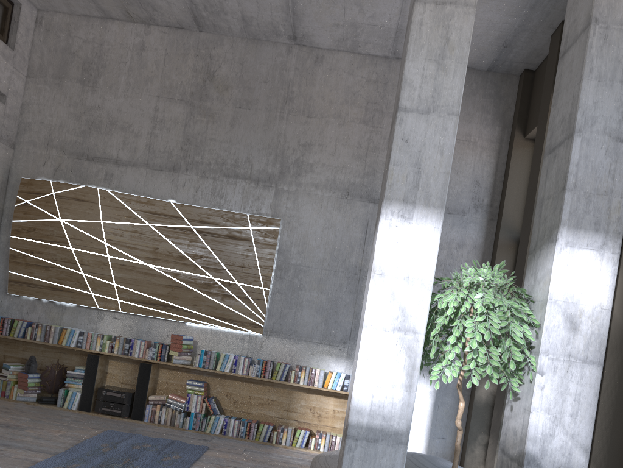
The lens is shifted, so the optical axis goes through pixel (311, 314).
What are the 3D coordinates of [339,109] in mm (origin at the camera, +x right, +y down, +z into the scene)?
(360, -2656, 6938)

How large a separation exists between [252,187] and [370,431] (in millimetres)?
4406

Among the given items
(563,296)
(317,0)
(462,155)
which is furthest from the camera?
(462,155)

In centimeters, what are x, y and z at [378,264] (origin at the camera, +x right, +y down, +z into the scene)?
(43, -32, 348)

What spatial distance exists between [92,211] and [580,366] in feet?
19.1

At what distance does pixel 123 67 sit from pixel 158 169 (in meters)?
1.43

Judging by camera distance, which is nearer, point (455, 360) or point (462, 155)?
point (455, 360)

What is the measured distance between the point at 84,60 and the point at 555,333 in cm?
682

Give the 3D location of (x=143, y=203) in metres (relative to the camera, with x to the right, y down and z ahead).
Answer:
(-2.17, -1.42, 6.88)

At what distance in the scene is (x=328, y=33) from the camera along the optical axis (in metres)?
6.59

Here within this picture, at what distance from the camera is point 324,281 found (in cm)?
690

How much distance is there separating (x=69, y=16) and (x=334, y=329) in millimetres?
5451

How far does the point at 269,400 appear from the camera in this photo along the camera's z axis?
6890mm

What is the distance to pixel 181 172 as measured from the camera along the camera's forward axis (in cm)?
700

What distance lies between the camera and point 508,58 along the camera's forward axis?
6494mm

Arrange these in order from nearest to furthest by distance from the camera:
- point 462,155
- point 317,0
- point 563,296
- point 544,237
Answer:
1. point 563,296
2. point 544,237
3. point 317,0
4. point 462,155

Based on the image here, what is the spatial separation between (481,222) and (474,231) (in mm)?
144

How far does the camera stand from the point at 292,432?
21.7 feet

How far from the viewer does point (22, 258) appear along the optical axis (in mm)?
6879

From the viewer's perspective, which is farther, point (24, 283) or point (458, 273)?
point (24, 283)

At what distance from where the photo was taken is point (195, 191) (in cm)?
699

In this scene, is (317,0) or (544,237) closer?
(544,237)

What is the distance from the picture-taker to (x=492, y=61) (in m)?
6.63
